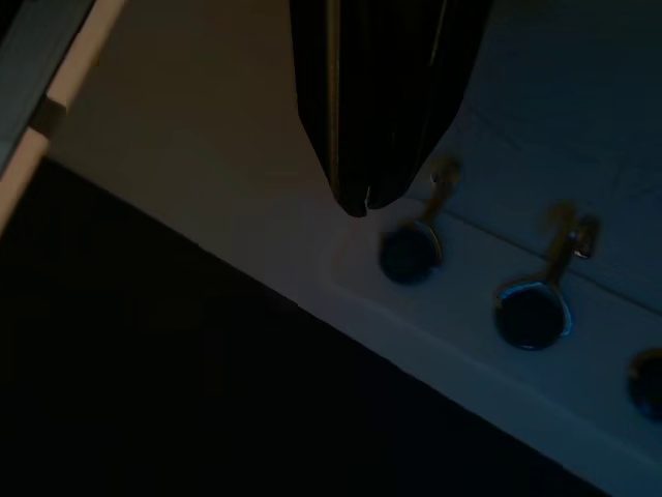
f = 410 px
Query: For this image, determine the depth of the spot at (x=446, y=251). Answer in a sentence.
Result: From where the picture was taken, the spot at (x=446, y=251) is about 159 millimeters away.
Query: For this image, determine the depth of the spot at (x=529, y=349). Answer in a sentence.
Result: From where the picture was taken, the spot at (x=529, y=349) is about 150 millimeters away.
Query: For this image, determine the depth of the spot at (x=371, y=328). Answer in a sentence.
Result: From where the picture was taken, the spot at (x=371, y=328) is about 171 millimeters away.
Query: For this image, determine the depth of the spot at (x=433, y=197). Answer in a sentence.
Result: From where the picture was taken, the spot at (x=433, y=197) is about 159 millimeters away.
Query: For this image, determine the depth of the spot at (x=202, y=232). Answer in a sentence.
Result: From where the picture was taken, the spot at (x=202, y=232) is about 197 millimeters away.
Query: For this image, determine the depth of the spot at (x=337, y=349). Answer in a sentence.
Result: From where the picture was taken, the spot at (x=337, y=349) is about 175 millimeters away.
